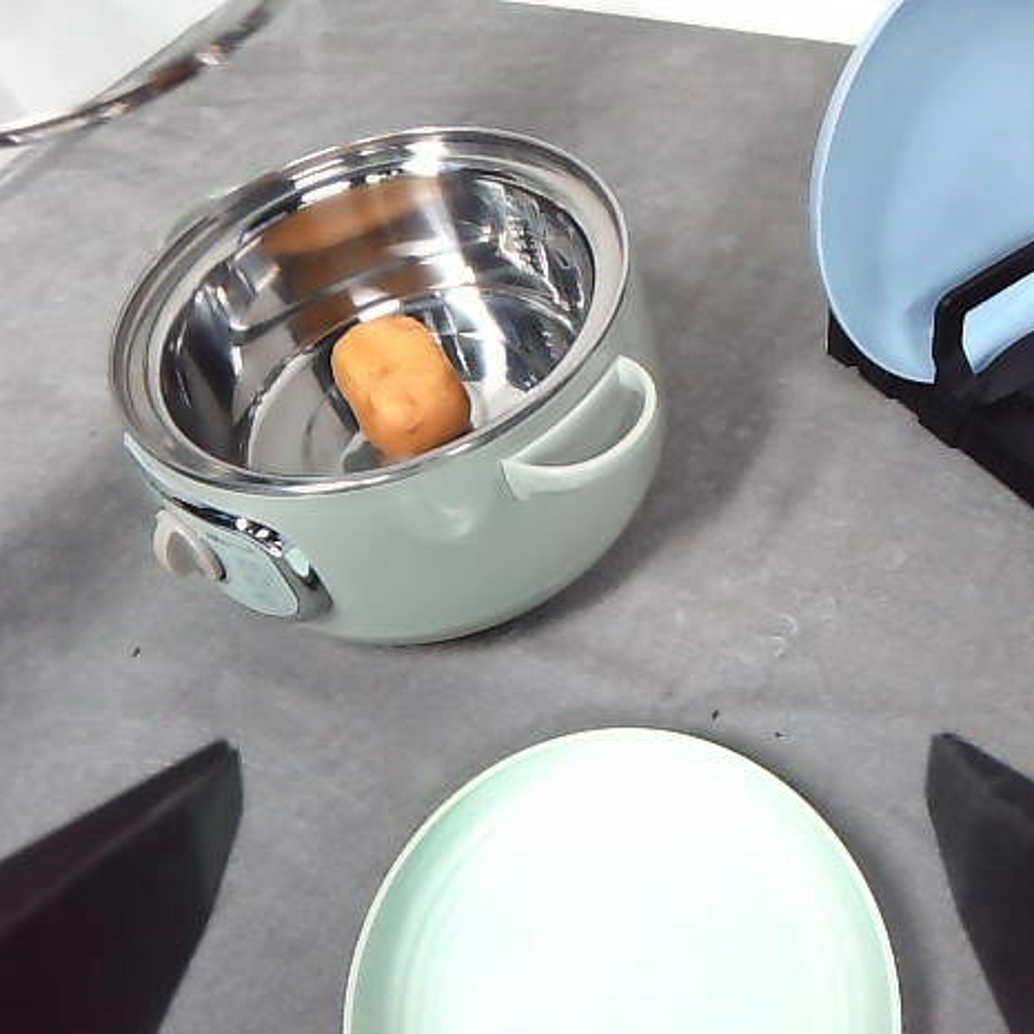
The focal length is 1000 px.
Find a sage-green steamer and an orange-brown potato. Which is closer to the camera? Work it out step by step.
Sage-green steamer: pixel (411, 533), depth ≈ 40.5 cm
Orange-brown potato: pixel (404, 382), depth ≈ 47.2 cm
Depths: 40.5 < 47.2
Closer to the camera: sage-green steamer
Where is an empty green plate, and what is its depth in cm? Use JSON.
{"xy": [620, 910], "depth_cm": 39.6}
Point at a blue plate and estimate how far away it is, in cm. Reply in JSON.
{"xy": [977, 158], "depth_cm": 49.1}
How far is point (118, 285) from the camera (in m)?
0.72
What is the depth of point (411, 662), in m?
0.49
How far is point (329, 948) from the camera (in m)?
0.42
